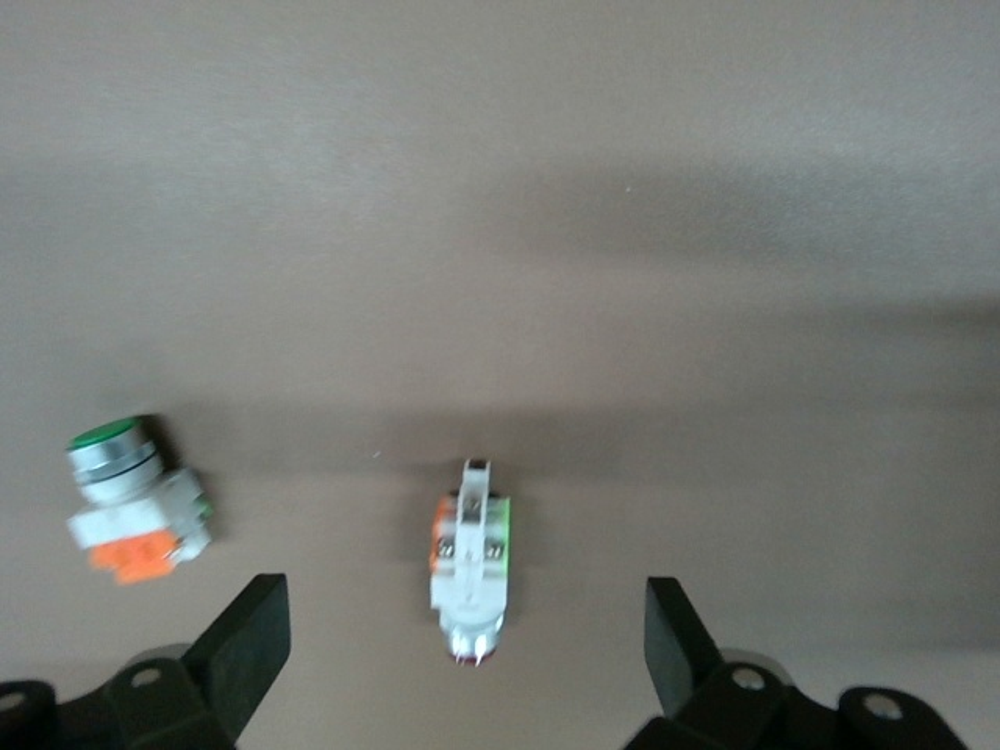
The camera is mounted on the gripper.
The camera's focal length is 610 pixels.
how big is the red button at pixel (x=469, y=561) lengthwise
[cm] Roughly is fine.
Around 9 cm, longest side.
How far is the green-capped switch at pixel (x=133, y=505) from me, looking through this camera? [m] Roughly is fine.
Approximately 0.24 m.
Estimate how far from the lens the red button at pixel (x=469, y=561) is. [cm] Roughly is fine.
The camera is 24 cm from the red button at pixel (x=469, y=561).
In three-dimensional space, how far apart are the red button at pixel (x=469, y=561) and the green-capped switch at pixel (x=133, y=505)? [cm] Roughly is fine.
Somewhere around 14 cm.
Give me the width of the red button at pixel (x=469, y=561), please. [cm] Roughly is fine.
About 3 cm.
